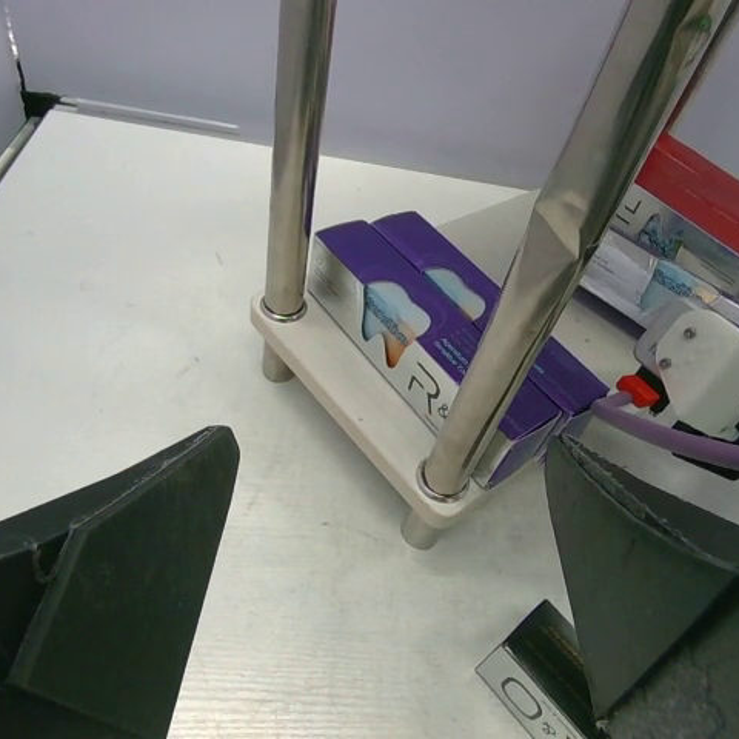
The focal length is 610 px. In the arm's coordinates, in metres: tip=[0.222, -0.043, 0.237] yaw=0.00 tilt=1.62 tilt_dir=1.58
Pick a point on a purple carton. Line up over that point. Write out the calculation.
Purple carton: at (404, 324)
Going straight down, the gripper lands at: (309, 690)
Gap right in the picture ≈ 0.023 m
Gap up in the picture ≈ 0.166 m
Picture right, in the arm's axes = (cos(yaw), sin(yaw)) = (cos(0.00), sin(0.00)) = (1.000, 0.000)
Picture up, in the arm's axes = (-sin(yaw), cos(yaw)) = (0.000, 1.000)
Move = gap right * picture right + gap up * picture up = 0.023 * (1.000, 0.000) + 0.166 * (0.000, 1.000) = (0.023, 0.166) m
Goal = tip + move = (0.222, -0.043) + (0.023, 0.166) = (0.245, 0.123) m
Length of the move = sqrt(0.023^2 + 0.166^2) = 0.168 m
Already lined up (within 0.02 m)? 0.168 >= 0.02, so no
